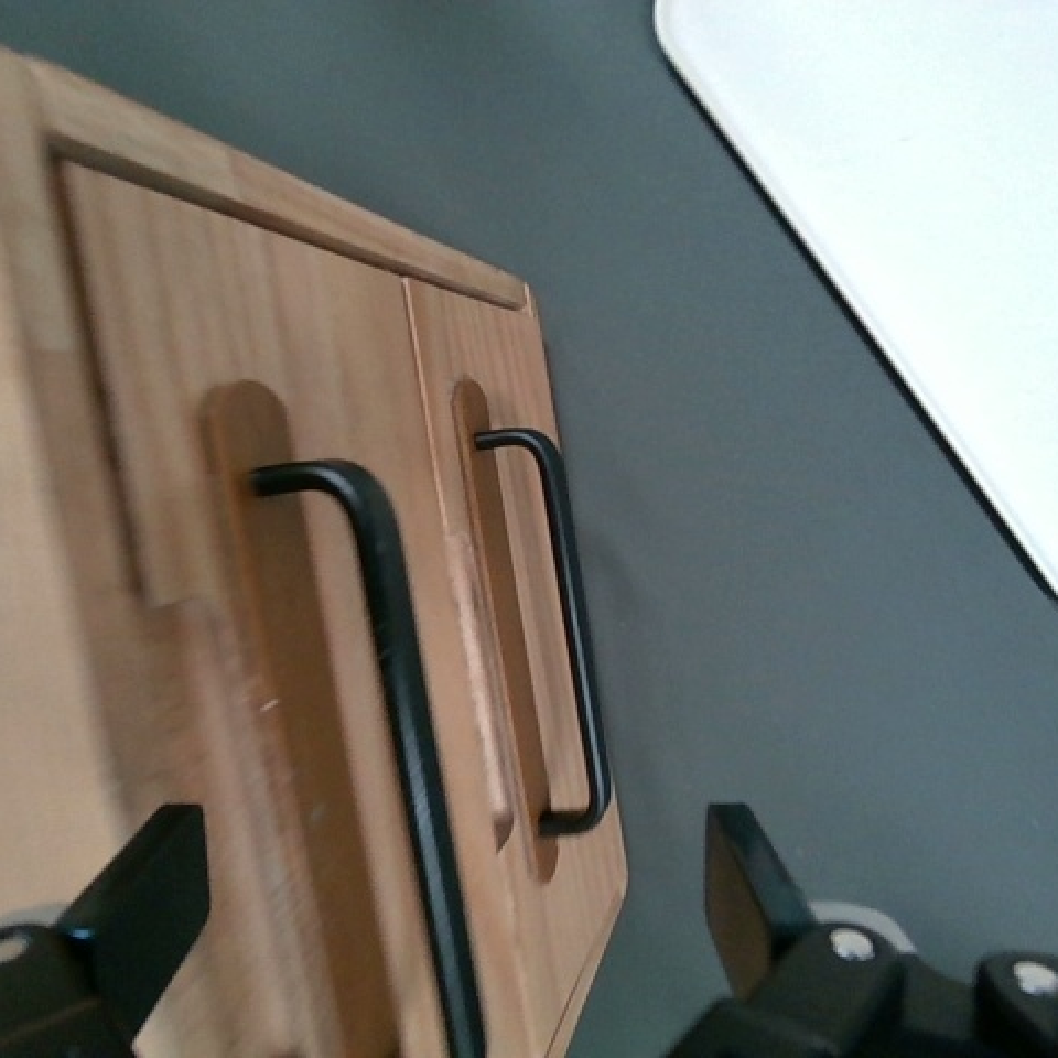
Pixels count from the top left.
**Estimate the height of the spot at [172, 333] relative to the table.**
28.4cm

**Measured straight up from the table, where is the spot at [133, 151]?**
28.4cm

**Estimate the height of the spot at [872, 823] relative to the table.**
0.0cm

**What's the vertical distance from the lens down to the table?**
44.5cm

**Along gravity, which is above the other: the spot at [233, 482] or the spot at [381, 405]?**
the spot at [233, 482]

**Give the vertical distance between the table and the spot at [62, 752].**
32.7cm

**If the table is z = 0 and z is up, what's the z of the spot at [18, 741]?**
32.7cm

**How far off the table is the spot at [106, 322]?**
30.3cm

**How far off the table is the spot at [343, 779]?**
26.0cm

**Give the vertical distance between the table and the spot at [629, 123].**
0.0cm

